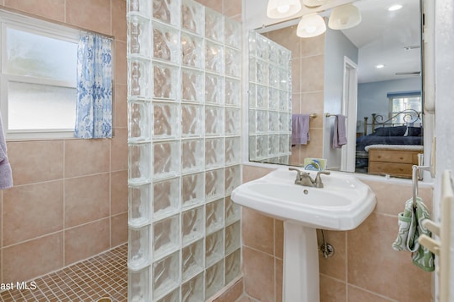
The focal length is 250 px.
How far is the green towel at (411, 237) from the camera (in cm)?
81.3
